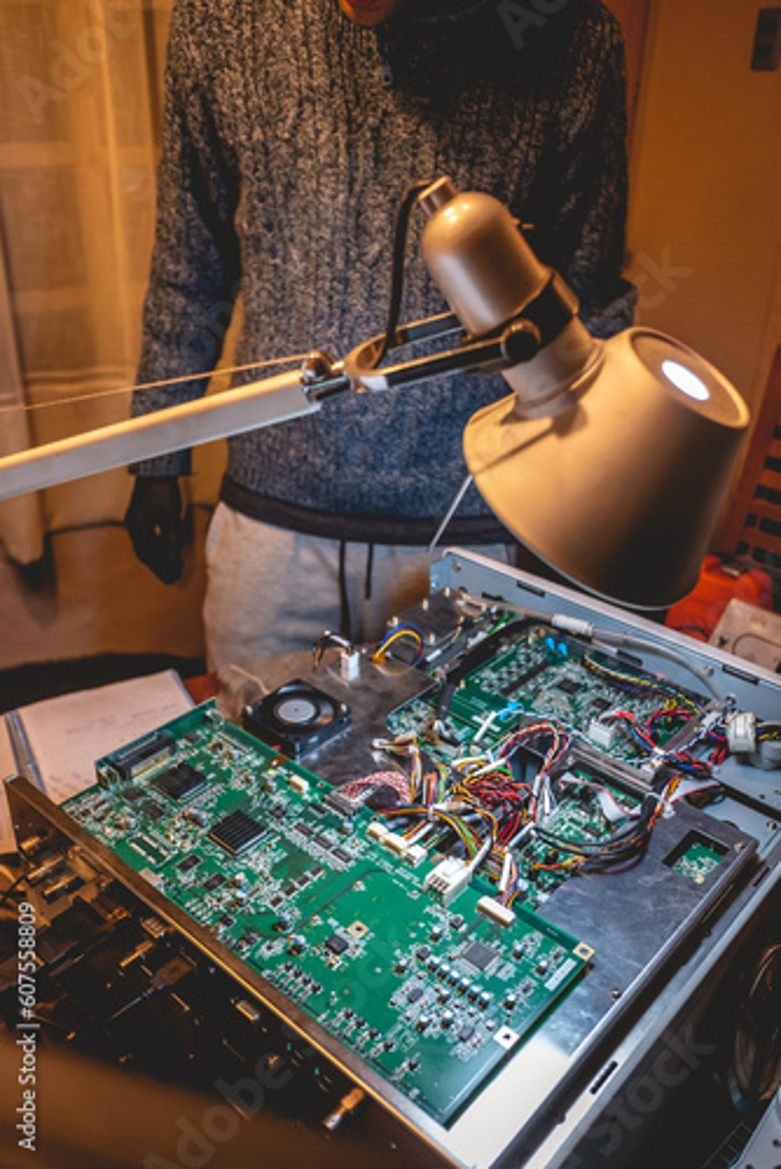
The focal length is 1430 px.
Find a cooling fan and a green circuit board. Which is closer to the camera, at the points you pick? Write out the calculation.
Cooling fan: at (295, 718), depth ≈ 104.8 cm
Green circuit board: at (333, 905), depth ≈ 92.1 cm
Depths: 92.1 < 104.8
Closer to the camera: green circuit board
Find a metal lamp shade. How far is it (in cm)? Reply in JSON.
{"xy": [618, 471], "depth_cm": 73.4}
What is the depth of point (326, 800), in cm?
98.5
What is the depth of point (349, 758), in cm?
103.3
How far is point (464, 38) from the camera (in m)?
1.191
